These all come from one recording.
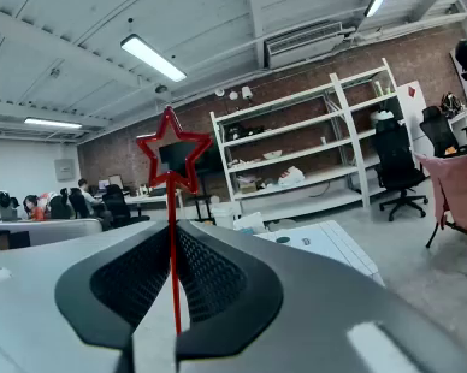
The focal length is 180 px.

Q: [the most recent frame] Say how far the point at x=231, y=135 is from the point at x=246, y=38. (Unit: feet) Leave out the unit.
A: 5.0
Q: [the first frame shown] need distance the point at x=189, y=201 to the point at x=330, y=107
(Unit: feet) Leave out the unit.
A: 10.3
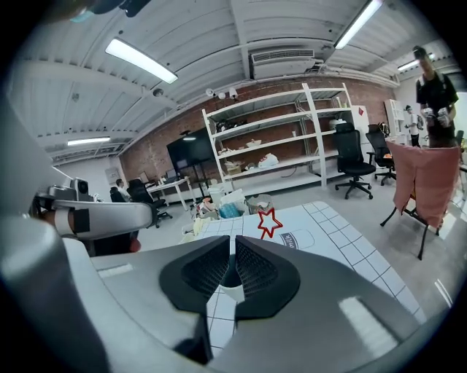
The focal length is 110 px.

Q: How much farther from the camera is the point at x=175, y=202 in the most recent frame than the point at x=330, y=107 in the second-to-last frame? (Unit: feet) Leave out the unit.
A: 1.5
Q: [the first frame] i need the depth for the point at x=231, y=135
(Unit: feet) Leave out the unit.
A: 9.3
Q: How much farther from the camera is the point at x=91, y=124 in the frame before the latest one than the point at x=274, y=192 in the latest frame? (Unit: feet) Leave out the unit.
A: 3.1
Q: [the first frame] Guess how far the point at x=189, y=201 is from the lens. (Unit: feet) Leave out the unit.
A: 12.2
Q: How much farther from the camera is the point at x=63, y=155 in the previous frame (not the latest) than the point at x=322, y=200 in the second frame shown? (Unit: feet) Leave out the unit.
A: 7.7
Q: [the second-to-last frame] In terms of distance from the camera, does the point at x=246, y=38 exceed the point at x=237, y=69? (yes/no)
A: No.
